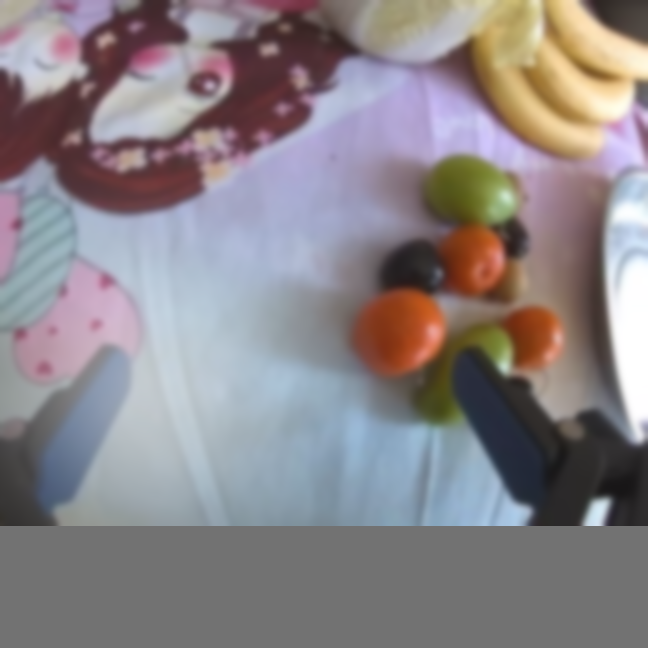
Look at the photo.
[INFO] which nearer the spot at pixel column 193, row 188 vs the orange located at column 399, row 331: The orange located at column 399, row 331
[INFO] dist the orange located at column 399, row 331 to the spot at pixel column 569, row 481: 10.1 cm
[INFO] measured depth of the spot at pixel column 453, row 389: 11.4 cm
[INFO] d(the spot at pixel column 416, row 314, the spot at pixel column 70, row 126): 21.1 cm
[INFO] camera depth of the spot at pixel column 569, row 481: 5.1 cm
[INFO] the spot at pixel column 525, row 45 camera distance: 16.9 cm
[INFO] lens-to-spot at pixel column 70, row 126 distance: 17.4 cm
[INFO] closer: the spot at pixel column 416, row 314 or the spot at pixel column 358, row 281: The spot at pixel column 416, row 314
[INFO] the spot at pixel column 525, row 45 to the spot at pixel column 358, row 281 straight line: 16.7 cm
